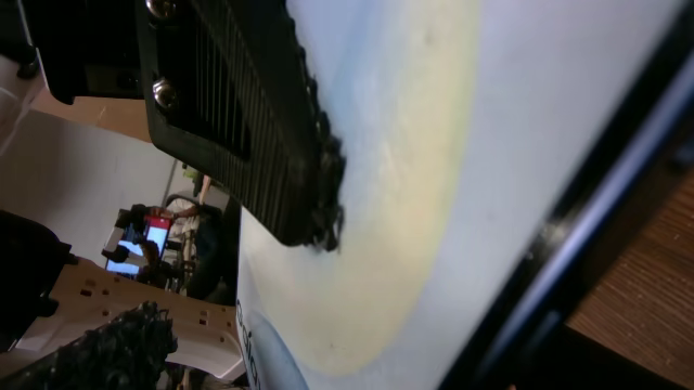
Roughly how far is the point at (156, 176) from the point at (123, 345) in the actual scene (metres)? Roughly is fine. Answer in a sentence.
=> The actual distance between the point at (156, 176) and the point at (123, 345) is close to 3.95 m.
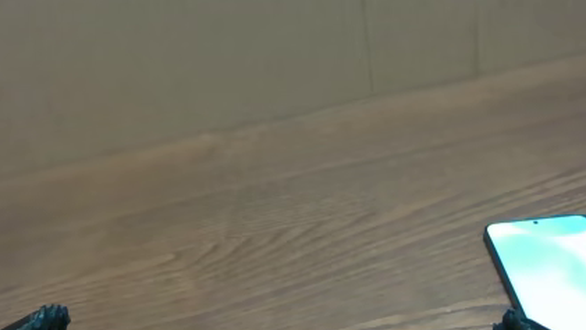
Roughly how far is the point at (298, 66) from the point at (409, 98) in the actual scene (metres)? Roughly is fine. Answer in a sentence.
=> The actual distance between the point at (298, 66) and the point at (409, 98) is close to 0.15 m.
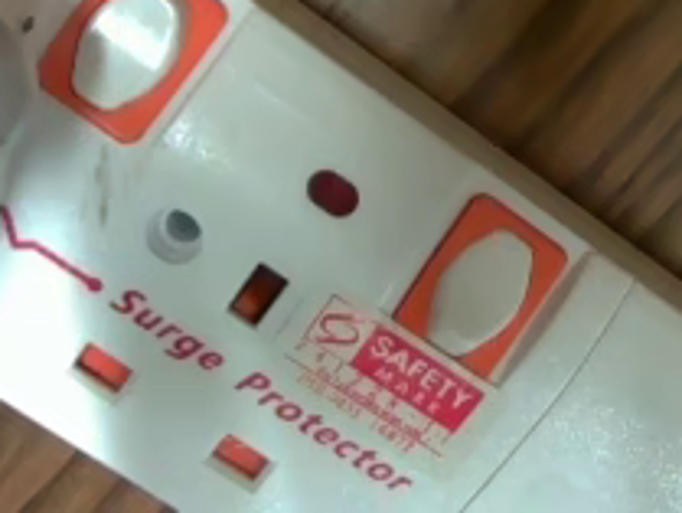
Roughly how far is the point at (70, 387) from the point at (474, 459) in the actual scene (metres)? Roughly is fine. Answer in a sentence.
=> The actual distance between the point at (70, 387) and the point at (474, 459) is close to 0.06 m.
